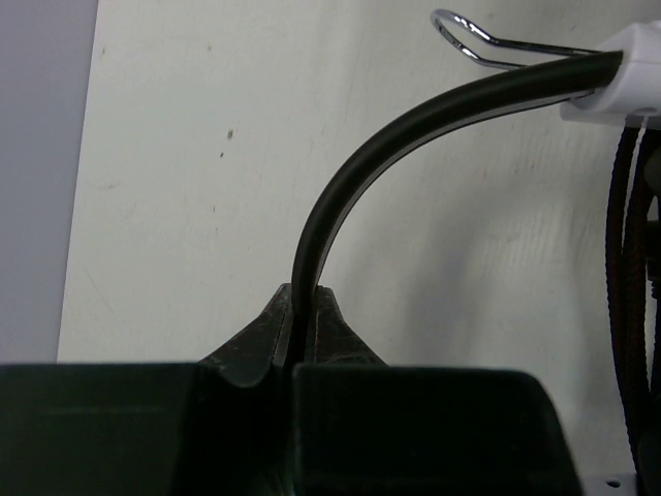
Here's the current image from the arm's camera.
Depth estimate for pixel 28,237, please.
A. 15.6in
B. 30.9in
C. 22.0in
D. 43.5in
A. 15.6in

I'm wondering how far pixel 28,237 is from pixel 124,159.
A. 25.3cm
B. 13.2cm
B. 13.2cm

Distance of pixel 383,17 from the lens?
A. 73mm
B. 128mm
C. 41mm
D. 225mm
D. 225mm

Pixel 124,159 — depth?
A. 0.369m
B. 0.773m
A. 0.369m

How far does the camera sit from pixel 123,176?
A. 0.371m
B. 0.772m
A. 0.371m

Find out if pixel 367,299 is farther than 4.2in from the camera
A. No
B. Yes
B. Yes

